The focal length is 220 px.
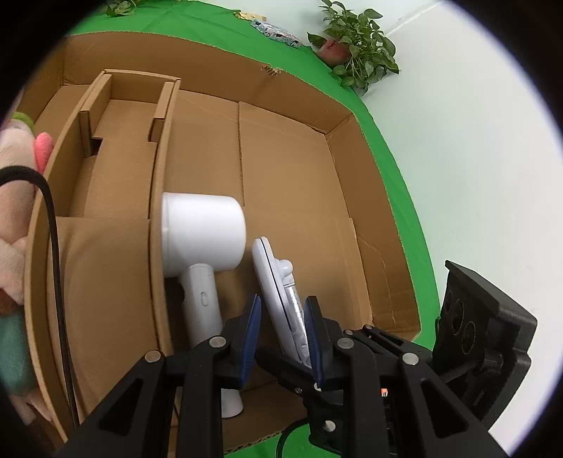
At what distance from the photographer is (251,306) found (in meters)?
0.11

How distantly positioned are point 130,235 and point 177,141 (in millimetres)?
131

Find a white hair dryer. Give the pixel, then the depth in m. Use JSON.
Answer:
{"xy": [202, 234], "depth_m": 0.125}

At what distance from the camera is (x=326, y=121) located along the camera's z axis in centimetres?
31.8

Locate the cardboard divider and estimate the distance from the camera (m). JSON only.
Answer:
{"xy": [157, 211], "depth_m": 0.101}

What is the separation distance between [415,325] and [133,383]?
0.28m

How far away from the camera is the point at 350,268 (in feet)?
0.91

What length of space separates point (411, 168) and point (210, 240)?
28.67 inches

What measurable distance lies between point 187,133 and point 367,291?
0.31 m

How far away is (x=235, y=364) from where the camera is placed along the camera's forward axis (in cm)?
7.0

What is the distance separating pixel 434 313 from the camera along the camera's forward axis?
0.48 meters

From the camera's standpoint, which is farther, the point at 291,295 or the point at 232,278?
the point at 232,278

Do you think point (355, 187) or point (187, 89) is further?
point (355, 187)

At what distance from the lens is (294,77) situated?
22.6 cm

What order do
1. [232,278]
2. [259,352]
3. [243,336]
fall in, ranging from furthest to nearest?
[232,278] > [259,352] > [243,336]

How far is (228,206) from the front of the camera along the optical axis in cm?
13.6

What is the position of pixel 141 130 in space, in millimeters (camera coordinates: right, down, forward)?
(-114, -90, 127)

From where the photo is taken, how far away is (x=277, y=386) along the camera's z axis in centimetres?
15.6

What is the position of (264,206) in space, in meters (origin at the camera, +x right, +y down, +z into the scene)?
(-0.021, -0.039, 0.224)

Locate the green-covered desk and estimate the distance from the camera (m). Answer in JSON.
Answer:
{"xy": [384, 149], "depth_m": 0.616}
